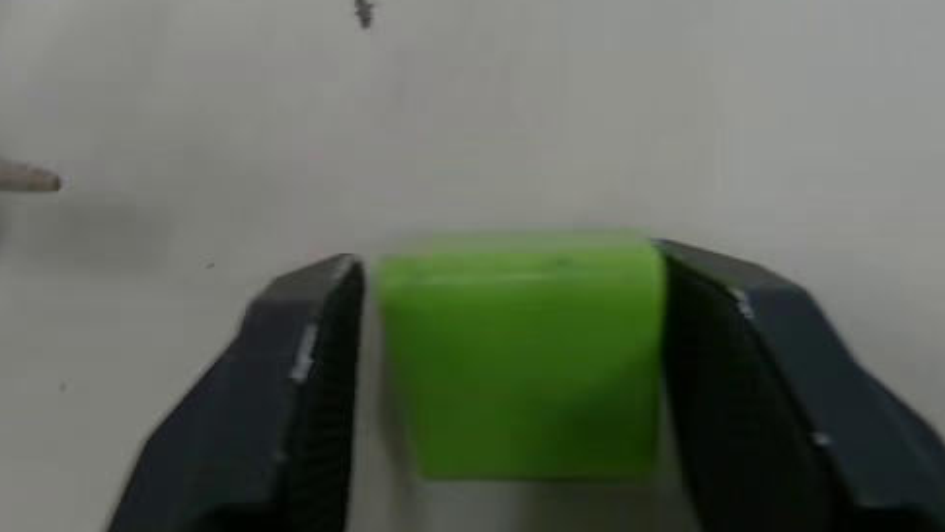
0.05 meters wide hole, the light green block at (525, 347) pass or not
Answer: Yes
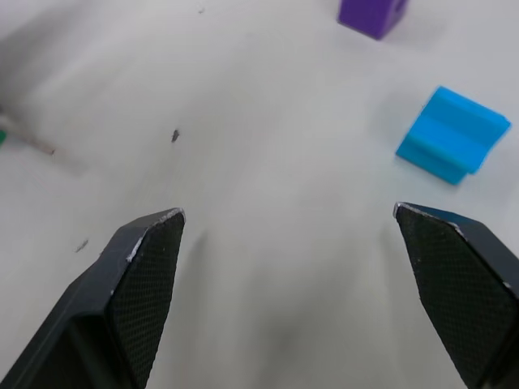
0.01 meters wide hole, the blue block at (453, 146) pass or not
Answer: No
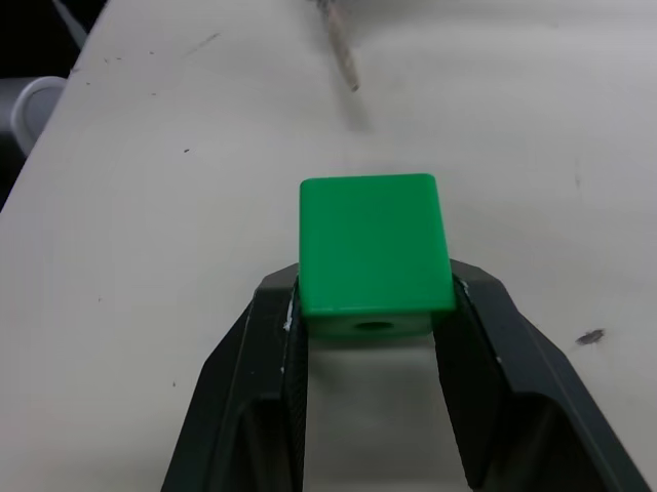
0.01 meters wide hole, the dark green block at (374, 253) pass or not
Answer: No
